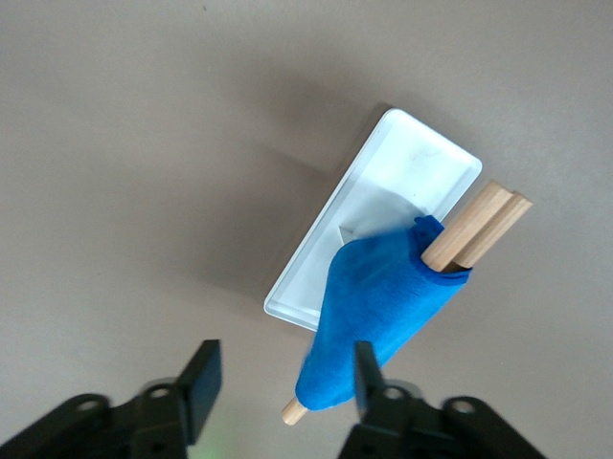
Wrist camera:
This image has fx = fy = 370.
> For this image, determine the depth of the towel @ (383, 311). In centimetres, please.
about 24.4 cm
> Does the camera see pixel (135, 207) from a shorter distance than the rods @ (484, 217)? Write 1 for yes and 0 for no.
0
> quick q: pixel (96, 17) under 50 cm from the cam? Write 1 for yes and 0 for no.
1
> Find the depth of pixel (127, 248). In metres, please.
about 0.355 m
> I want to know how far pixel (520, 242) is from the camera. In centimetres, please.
about 39.2 cm
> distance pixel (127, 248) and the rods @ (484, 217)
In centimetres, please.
about 31.1 cm
